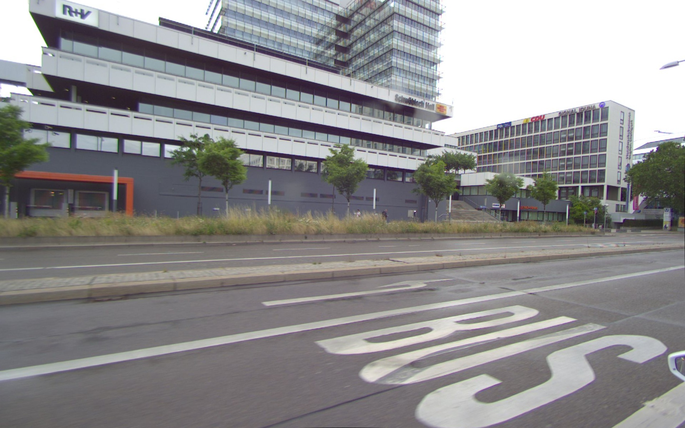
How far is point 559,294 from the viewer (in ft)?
22.9

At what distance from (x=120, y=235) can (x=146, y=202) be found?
21.2 meters

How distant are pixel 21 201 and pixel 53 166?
12.2 feet

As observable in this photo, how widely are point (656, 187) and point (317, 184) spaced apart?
6323 centimetres

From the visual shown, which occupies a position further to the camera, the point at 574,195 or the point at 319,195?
the point at 574,195

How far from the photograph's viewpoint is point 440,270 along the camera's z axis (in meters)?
9.67

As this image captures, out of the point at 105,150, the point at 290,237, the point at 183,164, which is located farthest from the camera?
the point at 183,164

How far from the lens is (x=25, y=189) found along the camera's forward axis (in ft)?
99.6

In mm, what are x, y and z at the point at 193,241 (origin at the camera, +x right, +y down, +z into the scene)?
(-7492, 1183, 17356)

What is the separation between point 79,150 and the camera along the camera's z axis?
106 feet

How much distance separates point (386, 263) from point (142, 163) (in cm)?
3375

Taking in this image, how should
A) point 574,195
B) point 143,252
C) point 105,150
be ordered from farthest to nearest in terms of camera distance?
point 574,195
point 105,150
point 143,252

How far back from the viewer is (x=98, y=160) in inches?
1298

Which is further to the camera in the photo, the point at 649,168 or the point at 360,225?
the point at 649,168

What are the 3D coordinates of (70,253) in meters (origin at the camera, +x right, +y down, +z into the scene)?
(-9.70, 1.24, 12.41)

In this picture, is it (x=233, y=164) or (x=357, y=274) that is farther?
(x=233, y=164)

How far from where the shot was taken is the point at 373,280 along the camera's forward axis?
26.3ft

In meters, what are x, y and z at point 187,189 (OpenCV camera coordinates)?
(-16.64, -2.71, 37.12)

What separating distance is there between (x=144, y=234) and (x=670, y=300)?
1877 cm

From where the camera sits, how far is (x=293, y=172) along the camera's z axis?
43.4m

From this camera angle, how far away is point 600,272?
10131mm

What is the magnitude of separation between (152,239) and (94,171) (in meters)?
22.3

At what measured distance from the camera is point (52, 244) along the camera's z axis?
47.5ft
